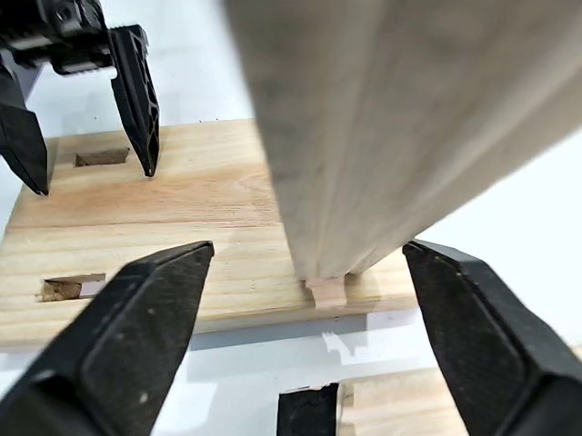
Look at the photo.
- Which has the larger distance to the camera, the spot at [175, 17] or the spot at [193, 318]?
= spot at [175, 17]
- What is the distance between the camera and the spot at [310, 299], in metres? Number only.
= 0.149
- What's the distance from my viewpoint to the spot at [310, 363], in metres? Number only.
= 0.150
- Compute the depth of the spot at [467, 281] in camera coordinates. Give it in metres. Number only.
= 0.065
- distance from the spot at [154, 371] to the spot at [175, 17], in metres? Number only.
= 0.373
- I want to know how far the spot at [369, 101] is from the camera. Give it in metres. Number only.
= 0.039
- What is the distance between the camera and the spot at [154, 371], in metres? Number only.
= 0.065
